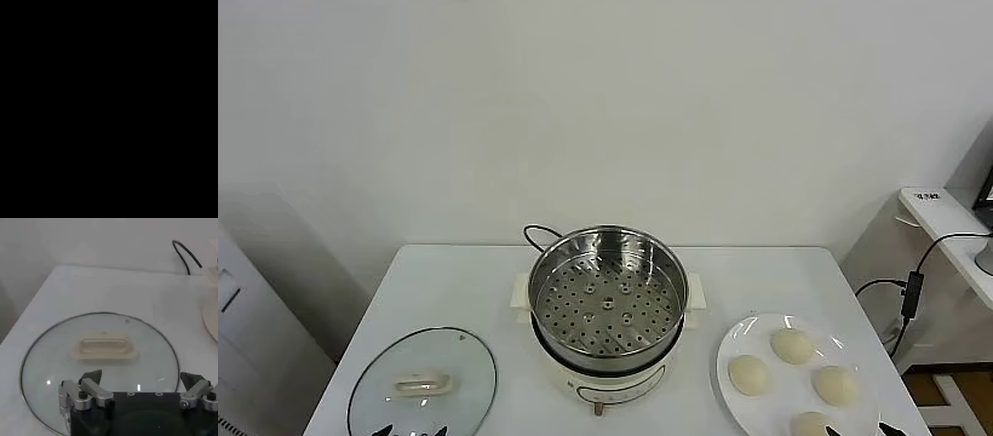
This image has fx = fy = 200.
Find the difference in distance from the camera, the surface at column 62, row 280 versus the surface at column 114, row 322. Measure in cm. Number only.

15.6

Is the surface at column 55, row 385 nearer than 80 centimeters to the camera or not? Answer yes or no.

Yes.

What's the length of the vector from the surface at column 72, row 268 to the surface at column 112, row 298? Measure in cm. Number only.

21.2

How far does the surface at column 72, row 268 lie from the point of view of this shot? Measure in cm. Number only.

65.8

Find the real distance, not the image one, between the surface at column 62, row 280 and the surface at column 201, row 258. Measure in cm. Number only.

45.2

